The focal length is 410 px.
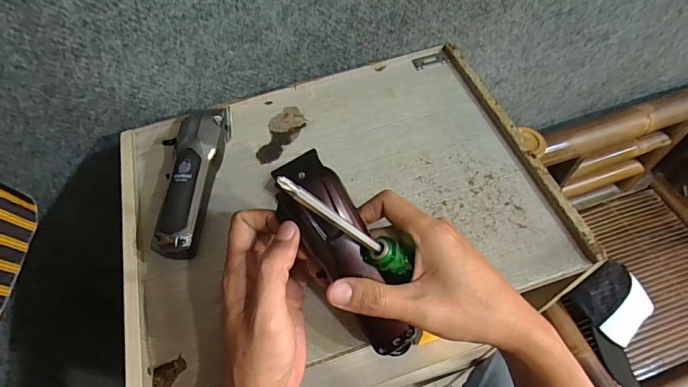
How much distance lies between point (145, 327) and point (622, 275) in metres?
0.808

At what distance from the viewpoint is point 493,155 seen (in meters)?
0.411

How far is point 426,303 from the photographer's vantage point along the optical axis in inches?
10.80

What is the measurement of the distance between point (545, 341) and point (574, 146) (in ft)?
1.882

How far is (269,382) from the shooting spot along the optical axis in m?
0.260

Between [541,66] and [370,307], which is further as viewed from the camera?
[541,66]

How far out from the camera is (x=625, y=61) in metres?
0.716

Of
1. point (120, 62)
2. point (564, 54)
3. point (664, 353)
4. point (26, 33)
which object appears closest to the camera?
point (26, 33)

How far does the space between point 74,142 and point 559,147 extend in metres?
0.756

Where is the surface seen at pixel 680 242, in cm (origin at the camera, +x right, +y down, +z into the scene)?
(80.9, 11.9, 97.8)

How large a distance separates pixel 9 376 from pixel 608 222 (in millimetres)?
1201

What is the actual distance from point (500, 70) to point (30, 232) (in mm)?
627

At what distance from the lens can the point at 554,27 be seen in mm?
593

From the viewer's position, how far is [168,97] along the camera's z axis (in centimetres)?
48.3

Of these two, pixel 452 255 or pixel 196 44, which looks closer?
pixel 452 255

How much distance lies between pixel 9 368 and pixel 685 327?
1.185m

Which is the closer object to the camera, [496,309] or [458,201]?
[496,309]

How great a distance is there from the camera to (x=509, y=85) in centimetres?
67.1

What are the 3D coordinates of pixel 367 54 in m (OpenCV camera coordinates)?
(0.031, -0.180, 0.528)

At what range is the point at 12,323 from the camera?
54.6cm

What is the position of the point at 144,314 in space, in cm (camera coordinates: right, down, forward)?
(-17.2, 10.5, 35.1)

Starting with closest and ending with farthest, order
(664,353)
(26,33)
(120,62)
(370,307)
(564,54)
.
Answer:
(370,307) → (26,33) → (120,62) → (564,54) → (664,353)

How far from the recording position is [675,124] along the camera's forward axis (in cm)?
82.6
